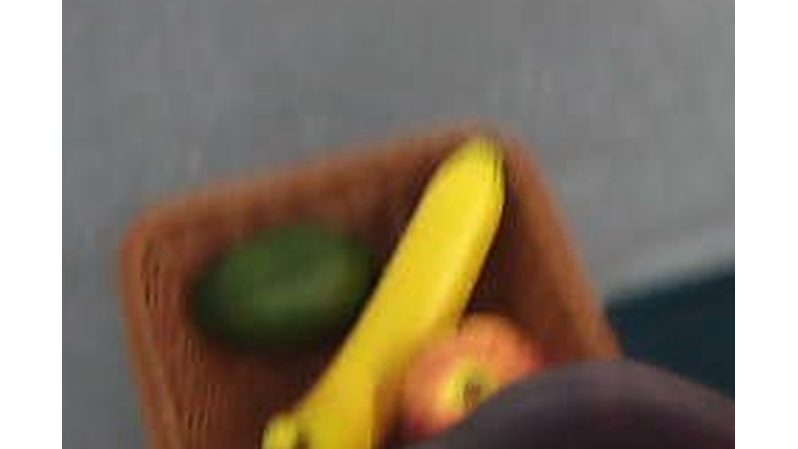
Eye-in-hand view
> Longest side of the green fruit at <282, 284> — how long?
approximately 0.087m
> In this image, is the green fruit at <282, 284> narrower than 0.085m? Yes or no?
yes
